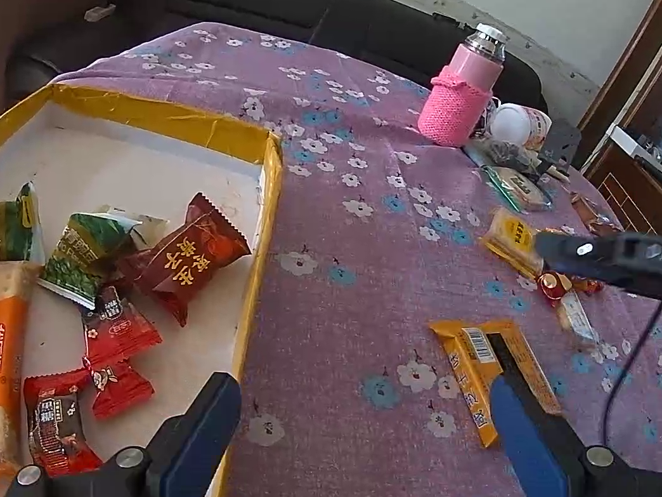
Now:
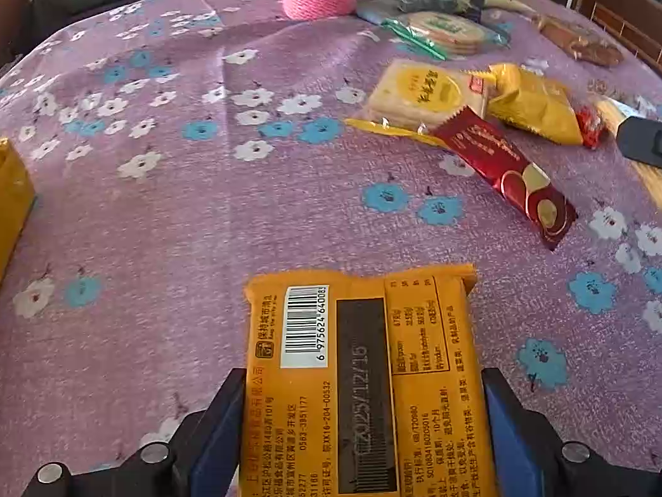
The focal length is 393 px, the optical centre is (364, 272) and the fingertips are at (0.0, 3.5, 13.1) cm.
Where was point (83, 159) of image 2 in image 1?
[306, 179]
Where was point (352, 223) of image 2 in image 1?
[482, 296]
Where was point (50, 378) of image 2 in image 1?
[326, 319]
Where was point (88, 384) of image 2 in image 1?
[358, 331]
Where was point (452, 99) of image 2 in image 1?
[529, 245]
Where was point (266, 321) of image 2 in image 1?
[465, 340]
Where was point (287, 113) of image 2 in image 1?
[442, 217]
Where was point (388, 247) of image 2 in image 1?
[499, 313]
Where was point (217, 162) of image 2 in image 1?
[411, 232]
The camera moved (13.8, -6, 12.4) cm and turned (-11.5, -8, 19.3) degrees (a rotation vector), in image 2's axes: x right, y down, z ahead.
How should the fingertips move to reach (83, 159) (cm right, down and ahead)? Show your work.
Match in image 1: (306, 179)
Lens distortion: too large to triangulate
Depth by eye: about 19.4 cm
Right of the camera: about -17.8 cm
Down from the camera: about -7.1 cm
Offset = (right, down, depth) - fingertips = (-17.8, -7.1, 19.4) - (0.0, 3.5, 13.1) = (-17.8, -10.6, 6.3) cm
Between the fingers? no
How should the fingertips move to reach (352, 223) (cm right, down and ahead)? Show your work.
Match in image 1: (482, 296)
Lens distortion: small
Corrected for the turn = (482, 296) rotated by (11.5, 8, -19.3) degrees = (535, 164)
Shift in x = 535 - 352 = 183 px
Pixels from centre = 535 - 364 = 171 px
Depth = (focal length * move right - pixels from centre * move ahead) / shift = (393 * 13.8 - 171 * 12.4) / 183 = (5423.4 - 2120.4) / 183 = 3303 / 183 = 18.0 cm
Right of the camera = (x - centre x) * depth / focal length = (352 - 364) * 18.0 / 393 = -0.5 cm
Down from the camera = (y - centre y) * depth / focal length = (223 - 272) * 18.0 / 393 = -2.2 cm
Offset = (right, down, depth) - fingertips = (-0.5, -2.2, 18.0) - (0.0, 3.5, 13.1) = (-0.5, -5.7, 4.9) cm
Between the fingers? no
